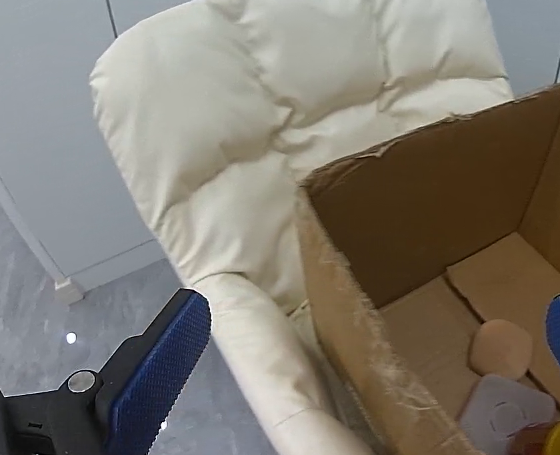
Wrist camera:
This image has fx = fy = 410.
Can you tell how far point [363, 349] is from the camera, in inches?
8.3in.
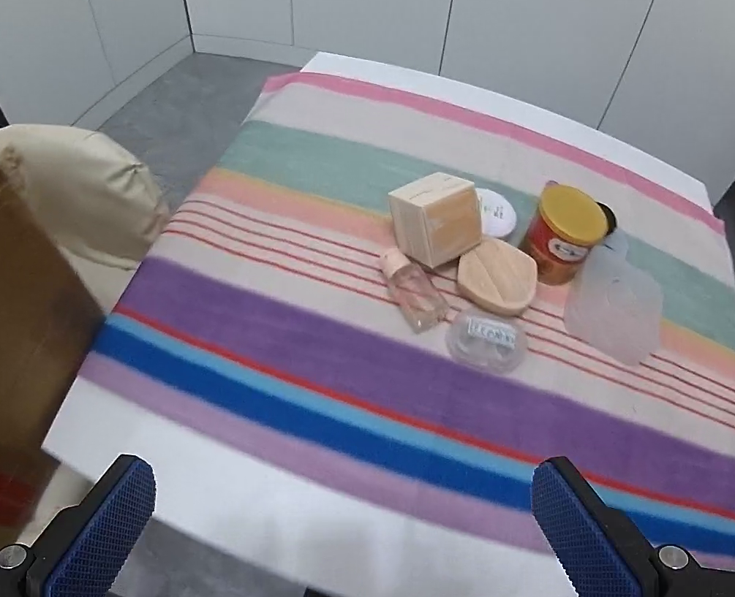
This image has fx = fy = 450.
Can you tell how far point [64, 112] is from the camera, in inches?
39.2in.
